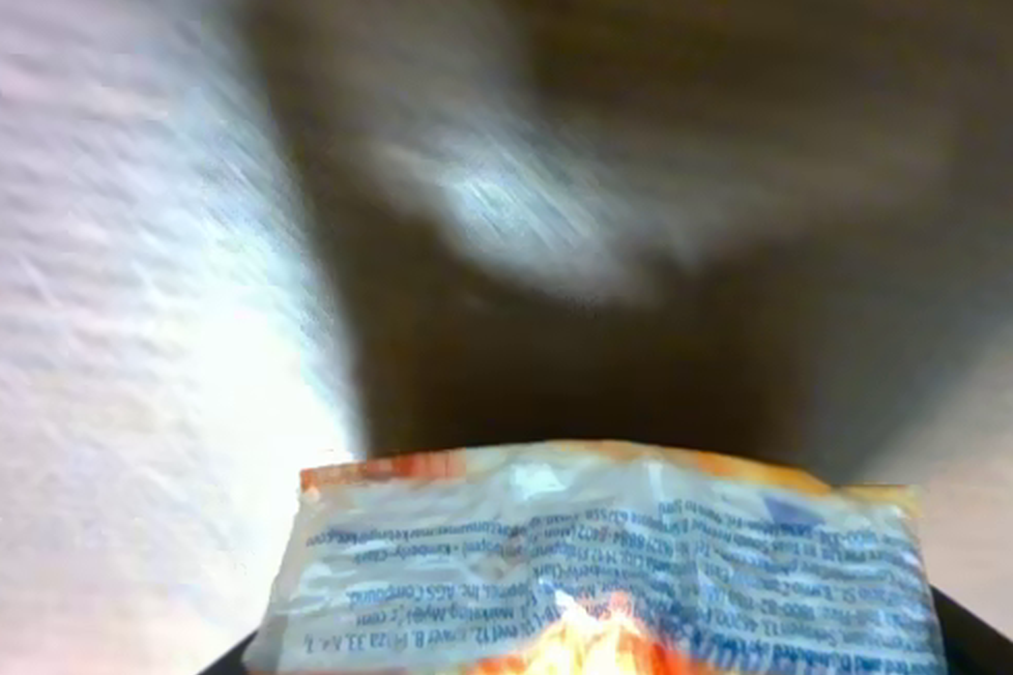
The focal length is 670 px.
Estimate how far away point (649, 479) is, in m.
0.071
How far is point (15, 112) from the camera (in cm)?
6.2
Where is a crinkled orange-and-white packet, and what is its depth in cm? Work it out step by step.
Position in the image: (610, 578)
Edge pixels: (274, 587), (929, 587)
Apparent span = 929 − 274 = 655 px
Actual span ≈ 6.6 cm
Distance from the camera = focal length × actual span ÷ apparent span = 670 × 6.6 ÷ 655 = 6.8 cm
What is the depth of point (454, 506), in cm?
7.0
